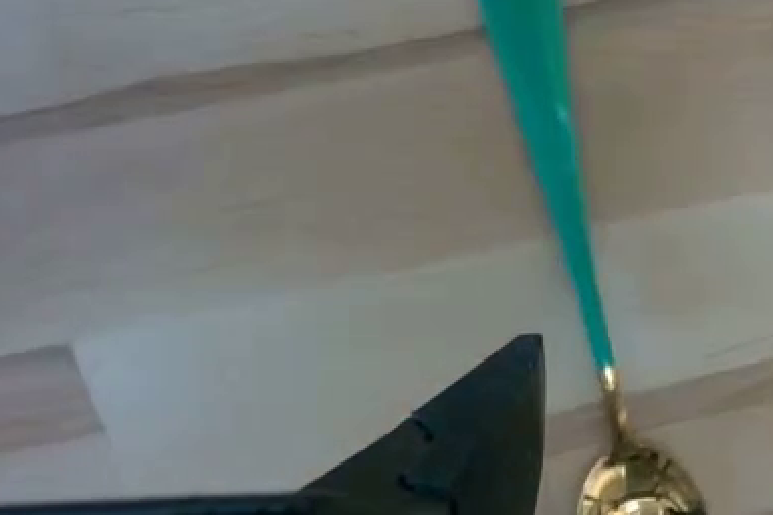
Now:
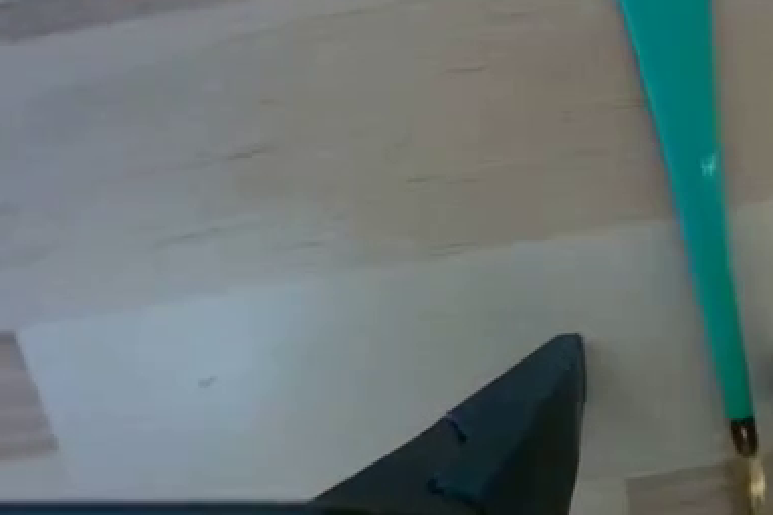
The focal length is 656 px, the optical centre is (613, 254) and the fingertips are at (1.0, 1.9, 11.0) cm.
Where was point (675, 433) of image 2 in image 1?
[565, 383]
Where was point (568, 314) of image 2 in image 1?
[486, 308]
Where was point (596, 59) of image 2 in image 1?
[493, 133]
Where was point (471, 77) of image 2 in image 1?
[407, 148]
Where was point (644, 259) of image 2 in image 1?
[533, 266]
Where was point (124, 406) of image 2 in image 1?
[157, 396]
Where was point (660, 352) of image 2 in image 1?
[553, 329]
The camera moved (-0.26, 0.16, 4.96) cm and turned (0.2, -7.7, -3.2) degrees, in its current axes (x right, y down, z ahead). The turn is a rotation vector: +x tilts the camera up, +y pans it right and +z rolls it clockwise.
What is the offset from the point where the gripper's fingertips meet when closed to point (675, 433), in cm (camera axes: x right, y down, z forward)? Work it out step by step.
Same point in image 1: (565, 383)
Lens distortion: small
Corrected for the turn = (565, 383) rotated by (-0.2, 7.7, 3.2) degrees = (646, 385)
Shift in y = 385 - 433 = -48 px
Pixels from centre = 385 - 254 = 131 px
Depth = (focal length * move down - pixels from centre * move ahead) / shift = (656 * 0.16 - 131 * 4.96) / (-48) = (104.96 - 649.76) / (-48) = -544.8 / (-48) = 11.3 cm
Right of the camera = (x - centre x) * depth / focal length = (675 - 613) * 11.3 / 656 = 1.1 cm
Down from the camera = (y - centre y) * depth / focal length = (433 - 254) * 11.3 / 656 = 3.1 cm
From the fingertips = (right, down, depth) - fingertips = (1.1, 3.1, 11.3) - (1.0, 1.9, 11.0) = (0.1, 1.2, 0.3) cm
Would closing now pinch that exact spot? maybe
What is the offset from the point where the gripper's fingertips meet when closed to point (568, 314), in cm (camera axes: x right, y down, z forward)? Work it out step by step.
Same point in image 1: (486, 308)
Lens distortion: small, but there's too little parallax to triangulate reliably
Estimated depth ≈ 10.2 cm
Right of the camera = (x - centre x) * depth / focal length = (568 - 613) * 10.2 / 656 = -0.7 cm
Down from the camera = (y - centre y) * depth / focal length = (314 - 254) * 10.2 / 656 = 0.9 cm
From the fingertips = (right, down, depth) - fingertips = (-0.7, 0.9, 10.2) - (1.0, 1.9, 11.0) = (-1.7, -1.0, -0.8) cm
Would closing now pinch that exact spot? maybe
